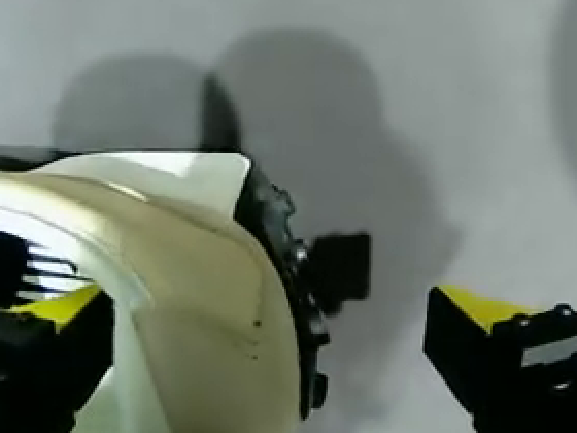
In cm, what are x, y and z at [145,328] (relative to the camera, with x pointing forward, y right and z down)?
(6.7, -2.3, 1.9)

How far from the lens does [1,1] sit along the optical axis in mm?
136

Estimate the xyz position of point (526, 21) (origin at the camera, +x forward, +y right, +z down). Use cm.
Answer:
(16.5, 11.1, -8.5)

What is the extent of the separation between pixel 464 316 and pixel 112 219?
7.2 cm

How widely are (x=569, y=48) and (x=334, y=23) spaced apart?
0.401 feet

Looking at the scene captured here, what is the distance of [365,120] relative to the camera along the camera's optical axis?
165 mm

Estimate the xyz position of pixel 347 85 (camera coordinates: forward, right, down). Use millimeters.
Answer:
(161, 23, -50)

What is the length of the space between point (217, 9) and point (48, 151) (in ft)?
0.285

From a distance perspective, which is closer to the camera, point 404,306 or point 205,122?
point 205,122

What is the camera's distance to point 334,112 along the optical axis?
0.533 ft

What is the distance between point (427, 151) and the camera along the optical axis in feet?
0.559

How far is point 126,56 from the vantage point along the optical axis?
14.9 centimetres

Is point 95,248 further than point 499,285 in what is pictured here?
No

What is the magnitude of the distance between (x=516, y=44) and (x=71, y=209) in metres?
0.186

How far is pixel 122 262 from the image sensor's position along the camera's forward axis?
0.236 ft

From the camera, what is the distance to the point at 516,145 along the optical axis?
0.175 m

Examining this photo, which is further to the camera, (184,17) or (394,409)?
(394,409)

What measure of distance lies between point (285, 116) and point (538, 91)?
0.119 m

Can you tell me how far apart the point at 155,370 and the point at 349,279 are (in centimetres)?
11.9

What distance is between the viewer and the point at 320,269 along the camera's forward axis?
0.174 meters

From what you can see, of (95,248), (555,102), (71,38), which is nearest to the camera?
(95,248)

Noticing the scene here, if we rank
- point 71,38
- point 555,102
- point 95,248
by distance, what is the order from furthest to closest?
1. point 555,102
2. point 71,38
3. point 95,248

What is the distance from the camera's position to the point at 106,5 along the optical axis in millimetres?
143
